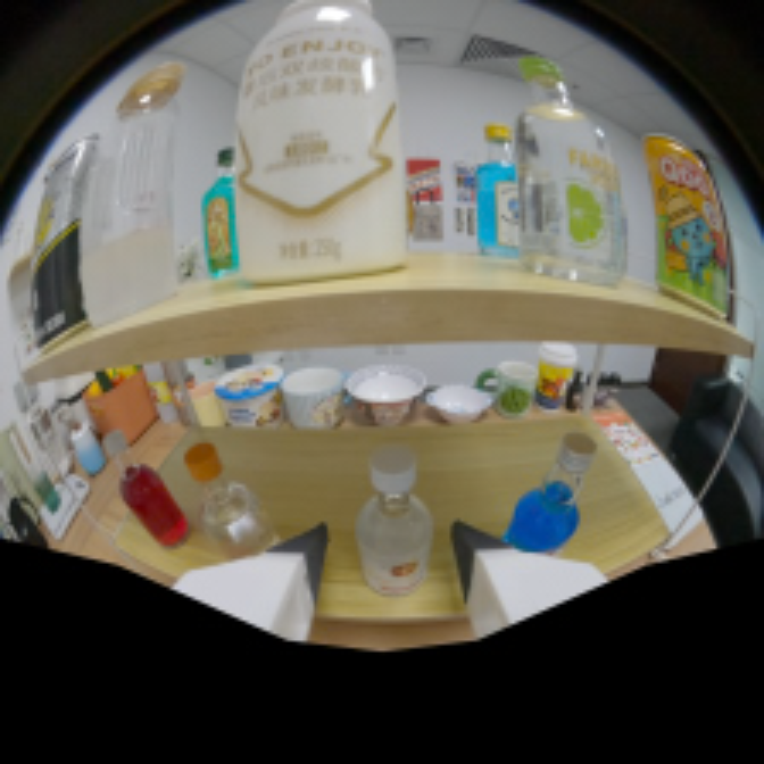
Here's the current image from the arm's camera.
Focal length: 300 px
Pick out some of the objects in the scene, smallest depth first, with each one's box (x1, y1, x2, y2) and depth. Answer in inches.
- clear bottle with white cap: [355, 447, 433, 597], 4.7 in
- blue liquid bottle: [501, 433, 597, 553], 4.8 in
- clear bottle with orange cap: [184, 443, 280, 559], 5.0 in
- blue liquid bottle: [478, 123, 518, 259], 5.3 in
- red liquid bottle: [102, 430, 188, 546], 5.5 in
- blue liquid bottle: [201, 147, 239, 280], 6.0 in
- white cup: [283, 368, 344, 430], 20.1 in
- white yogurt bottle: [535, 341, 576, 413], 20.3 in
- white patterned bowl: [344, 365, 426, 426], 22.2 in
- white patterned bowl: [426, 385, 495, 423], 23.2 in

